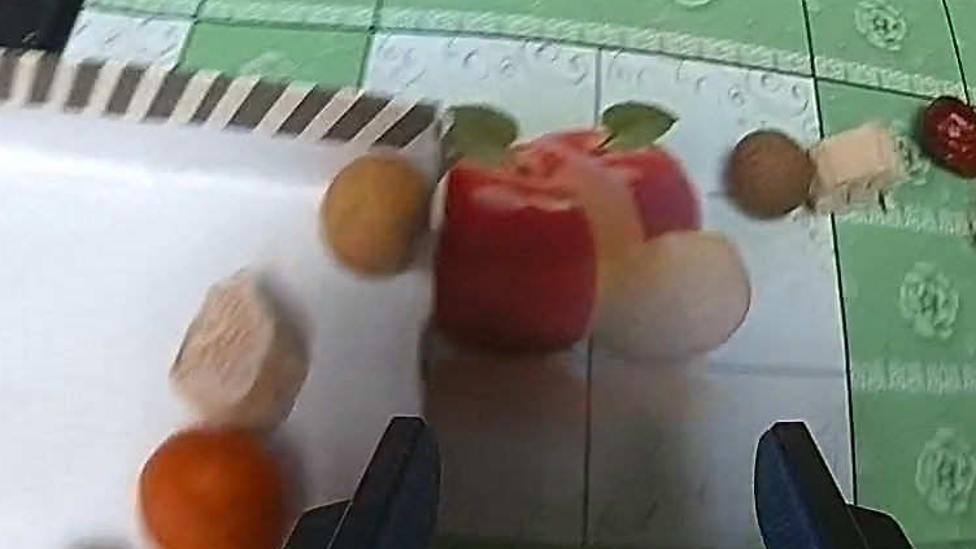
Operator: If this photo were rotated 180 degrees, which side would the brown fruit at 766,174 be on, left or right?
Robot: left
Operator: Trimming the picture from its left side, which would disappear sooner: the brown fruit at 766,174 or the beige block at 238,351?
Robot: the beige block
